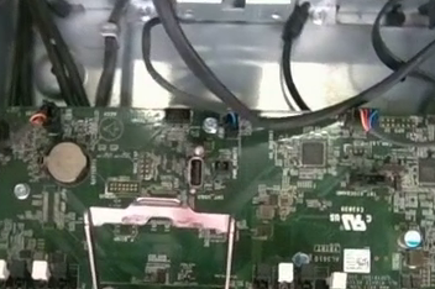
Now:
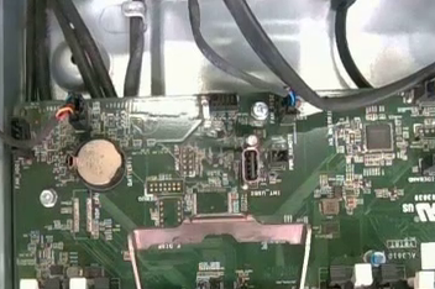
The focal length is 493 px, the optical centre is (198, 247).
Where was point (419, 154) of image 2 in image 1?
[347, 171]
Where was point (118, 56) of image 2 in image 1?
[93, 69]
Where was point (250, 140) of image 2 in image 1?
[197, 150]
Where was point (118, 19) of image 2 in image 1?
[95, 36]
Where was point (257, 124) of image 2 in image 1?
[207, 136]
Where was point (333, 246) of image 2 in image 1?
[266, 247]
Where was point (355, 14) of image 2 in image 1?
[300, 45]
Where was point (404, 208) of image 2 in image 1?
[331, 217]
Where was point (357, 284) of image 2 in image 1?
[280, 280]
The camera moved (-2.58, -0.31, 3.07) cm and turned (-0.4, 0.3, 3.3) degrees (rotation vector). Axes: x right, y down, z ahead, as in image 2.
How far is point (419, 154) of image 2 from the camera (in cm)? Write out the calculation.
Match in image 1: (347, 171)
Lens distortion: small
With the camera's turn undone = (347, 171) rotated by (0.4, -0.3, -3.3) degrees = (340, 159)
Shift in x = 340 − 419 = -79 px
Pixels from centre = 340 − 198 = 142 px
Depth = (focal length × move right − pixels from centre × move ahead) / shift = (493 × (-2.58) − 142 × 3.07) / (-79) = (-1271.94 − 435.94) / (-79) = -1707.88 / (-79) = 21.6 cm
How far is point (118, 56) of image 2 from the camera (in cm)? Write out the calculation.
Match in image 1: (93, 69)
Lens distortion: small
With the camera's turn undone = (93, 69) rotated by (0.4, -0.3, -3.3) degrees = (80, 71)
Shift in x = 80 − 118 = -38 px
Pixels from centre = 80 − 198 = -118 px
Depth = (focal length × move right − pixels from centre × move ahead) / shift = (493 × (-2.58) − (-118) × 3.07) / (-38) = (-1271.94 − (-362.26)) / (-38) = -909.68 / (-38) = 23.9 cm
